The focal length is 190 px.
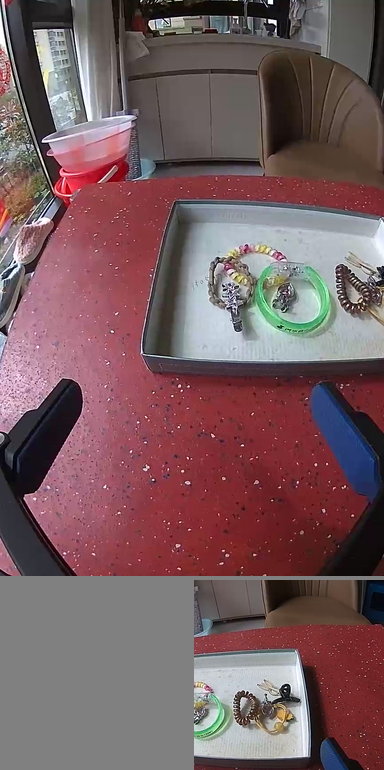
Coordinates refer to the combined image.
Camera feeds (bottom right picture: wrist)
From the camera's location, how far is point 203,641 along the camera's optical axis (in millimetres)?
457

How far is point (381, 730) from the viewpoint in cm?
26.7

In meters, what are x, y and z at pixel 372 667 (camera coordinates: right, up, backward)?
(0.179, 0.020, -0.382)

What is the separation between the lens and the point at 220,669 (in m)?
0.363

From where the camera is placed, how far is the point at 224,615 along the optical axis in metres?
1.629

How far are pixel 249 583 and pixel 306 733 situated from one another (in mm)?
1526

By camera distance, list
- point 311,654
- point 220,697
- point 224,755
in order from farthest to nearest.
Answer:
point 311,654, point 220,697, point 224,755

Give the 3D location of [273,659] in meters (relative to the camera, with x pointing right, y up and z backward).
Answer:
(-0.029, 0.029, -0.365)

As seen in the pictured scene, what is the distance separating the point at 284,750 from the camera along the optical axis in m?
0.243

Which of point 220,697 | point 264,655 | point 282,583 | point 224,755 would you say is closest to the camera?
point 224,755

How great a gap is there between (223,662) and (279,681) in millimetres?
122

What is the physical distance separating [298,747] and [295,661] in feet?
0.566

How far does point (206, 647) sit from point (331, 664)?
295 millimetres

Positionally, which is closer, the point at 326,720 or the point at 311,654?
the point at 326,720

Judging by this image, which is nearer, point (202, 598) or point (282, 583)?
point (282, 583)

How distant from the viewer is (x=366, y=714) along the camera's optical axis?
0.291 metres

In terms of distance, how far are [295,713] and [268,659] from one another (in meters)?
0.126

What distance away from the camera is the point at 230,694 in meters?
0.314

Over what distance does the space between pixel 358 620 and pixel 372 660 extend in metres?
0.507

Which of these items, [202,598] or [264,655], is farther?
[202,598]

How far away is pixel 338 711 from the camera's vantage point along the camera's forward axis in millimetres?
295

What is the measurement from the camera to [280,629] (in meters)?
0.491

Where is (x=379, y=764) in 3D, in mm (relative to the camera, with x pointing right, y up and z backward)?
(133, -120, -226)
